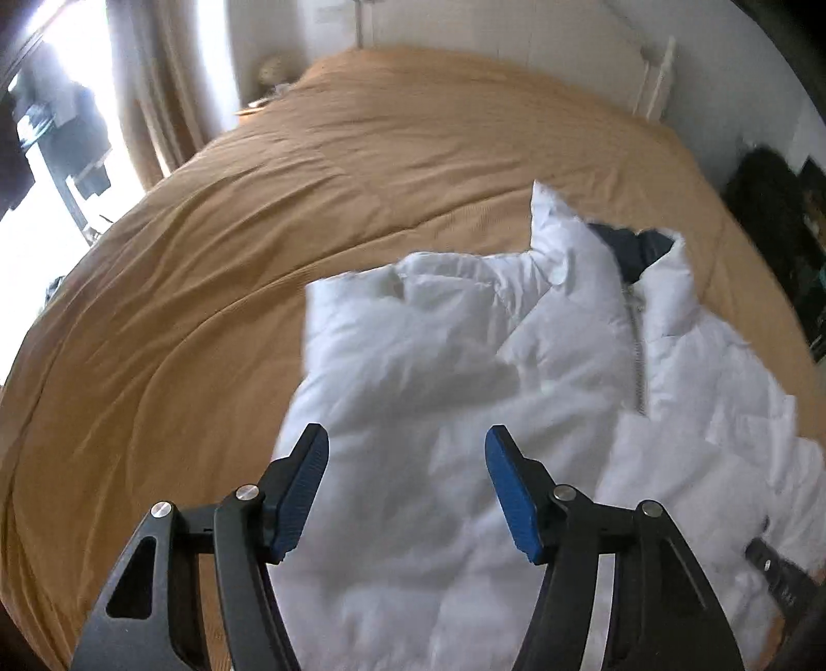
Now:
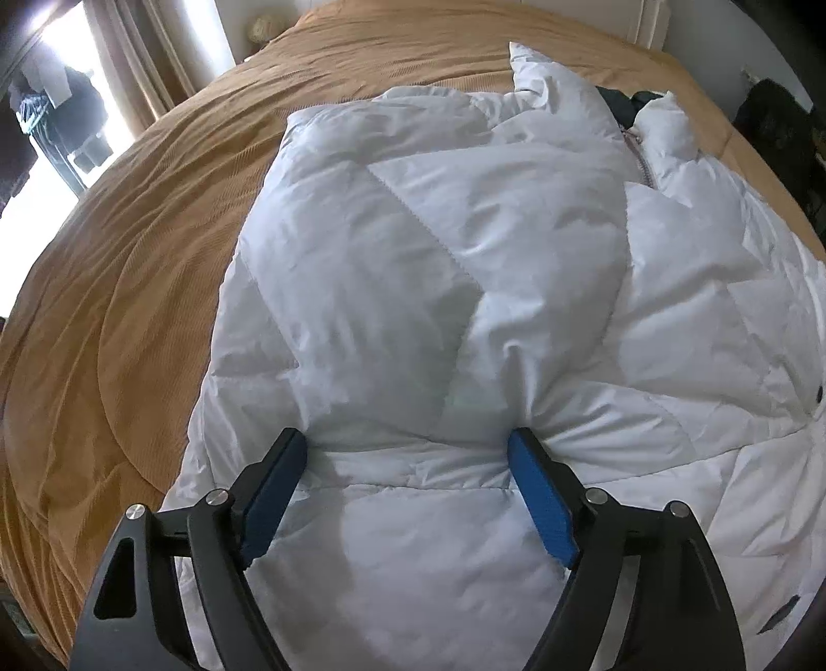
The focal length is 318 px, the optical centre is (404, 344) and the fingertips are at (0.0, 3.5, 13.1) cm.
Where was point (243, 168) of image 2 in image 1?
[260, 315]
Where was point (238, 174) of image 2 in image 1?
[257, 319]
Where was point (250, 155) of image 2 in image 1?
[265, 298]
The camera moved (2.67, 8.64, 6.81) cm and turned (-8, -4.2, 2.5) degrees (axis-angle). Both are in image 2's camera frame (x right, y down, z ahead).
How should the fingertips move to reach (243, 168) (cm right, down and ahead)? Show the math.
Match in image 1: (260, 315)
Lens distortion: too large to triangulate
Estimated depth ≈ 19.2 cm
Right of the camera ≈ -12.3 cm
Down from the camera ≈ -13.5 cm
Offset = (right, down, depth) - fingertips = (-12.3, -13.5, 19.2) - (0.0, 3.5, 13.1) = (-12.3, -17.0, 6.1) cm
Is that point where the fingertips would close? no
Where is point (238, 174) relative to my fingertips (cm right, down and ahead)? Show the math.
Match in image 1: (257, 319)
Lens distortion: too large to triangulate
Estimated depth ≈ 18.8 cm
Right of the camera ≈ -12.4 cm
Down from the camera ≈ -12.7 cm
Offset = (right, down, depth) - fingertips = (-12.4, -12.7, 18.8) - (0.0, 3.5, 13.1) = (-12.4, -16.2, 5.7) cm
Is that point where the fingertips would close? no
